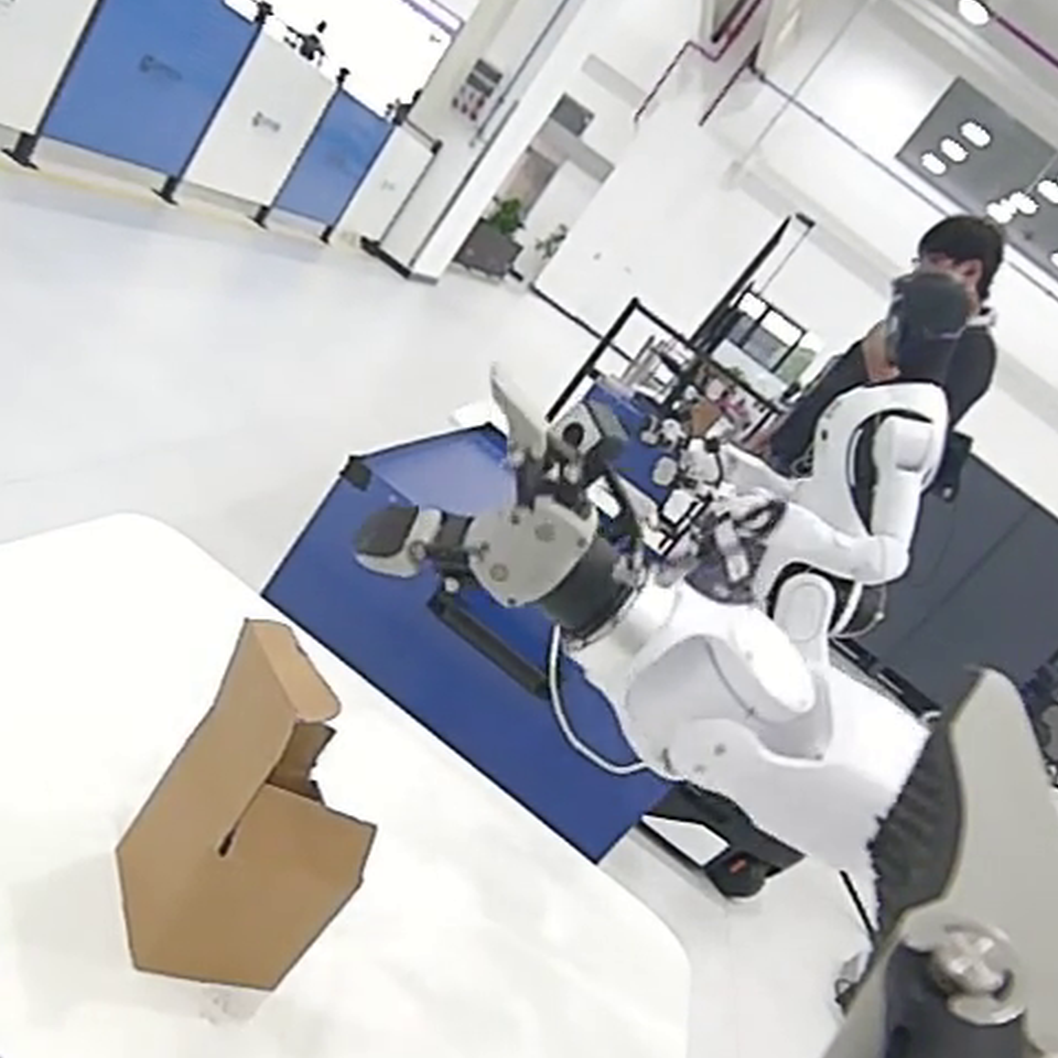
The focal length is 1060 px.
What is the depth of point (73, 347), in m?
3.17
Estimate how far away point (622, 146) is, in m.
6.82
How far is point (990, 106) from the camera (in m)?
6.34
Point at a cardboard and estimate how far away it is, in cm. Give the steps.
Position in the image: (234, 862)
Opposite edges: (168, 771), (359, 880)
Span in the image = √((359 - 168)² + (880 - 771)²) = 220 px
Physical span ≈ 10.8 cm
Depth = focal length × physical span / span in the image = 1060 × 10.8 / 220 = 52.0 cm
